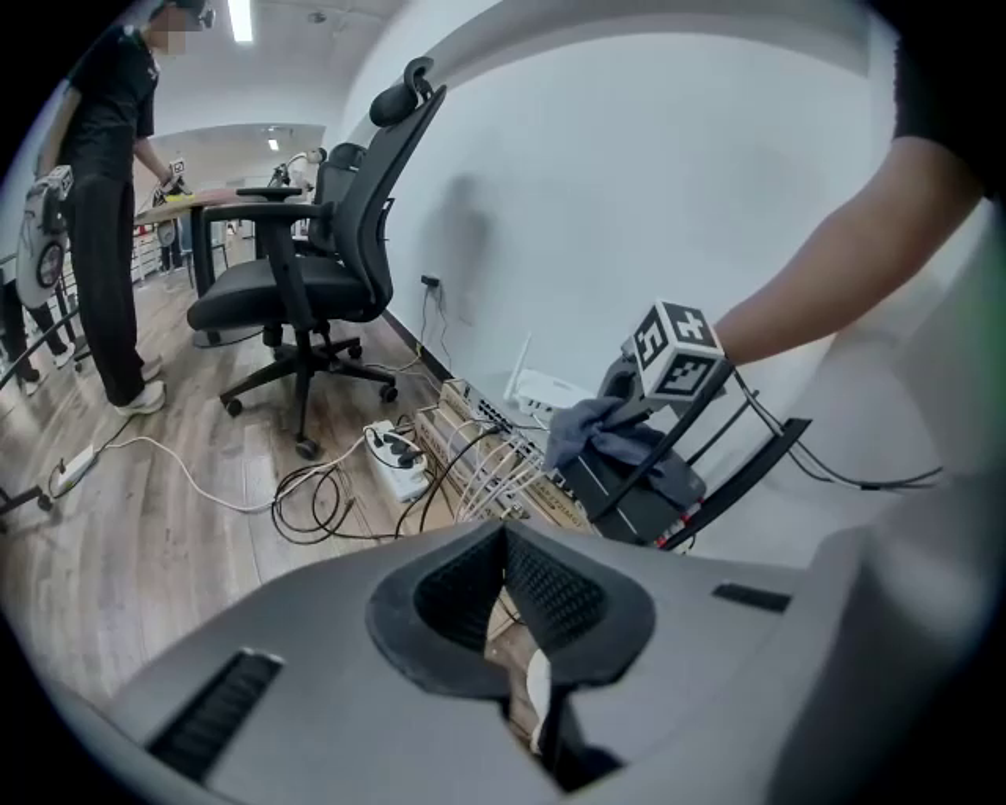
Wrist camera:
how wide is the power strip seen at (392, 453), more than 8 cm? Yes
Calculate the distance from the office chair seen at (316, 269) to the power strip seen at (392, 453). Report lengths in centimeters. 58.4
